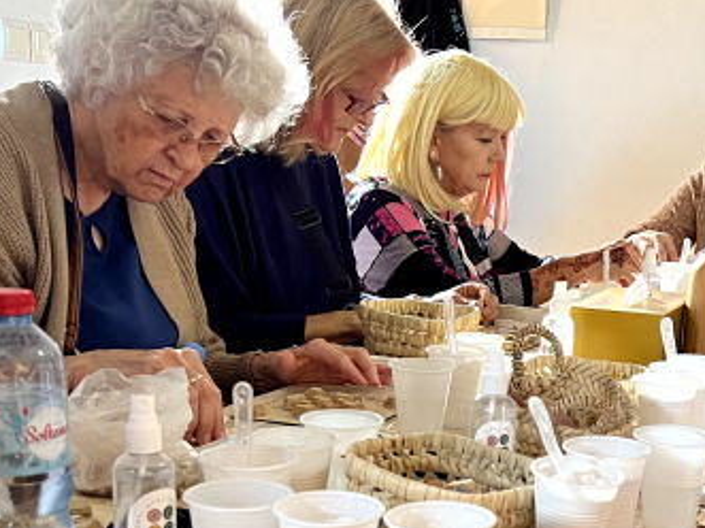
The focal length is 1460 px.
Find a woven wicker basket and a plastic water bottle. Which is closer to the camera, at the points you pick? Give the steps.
Woven wicker basket: pixel (444, 467), depth ~ 111.9 cm
Plastic water bottle: pixel (15, 460), depth ~ 93.7 cm
Compare the depths: 93.7 < 111.9
Closer: plastic water bottle
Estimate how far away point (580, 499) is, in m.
1.012
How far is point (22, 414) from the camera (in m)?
0.934
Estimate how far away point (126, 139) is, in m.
1.470
